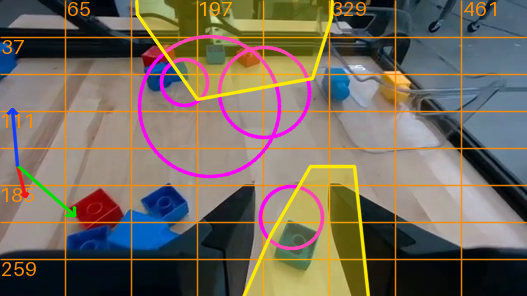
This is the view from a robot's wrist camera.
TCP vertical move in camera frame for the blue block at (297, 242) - Down
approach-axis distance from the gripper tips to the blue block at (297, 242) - 4.1 inches
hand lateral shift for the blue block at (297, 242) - 0.8 inches to the right
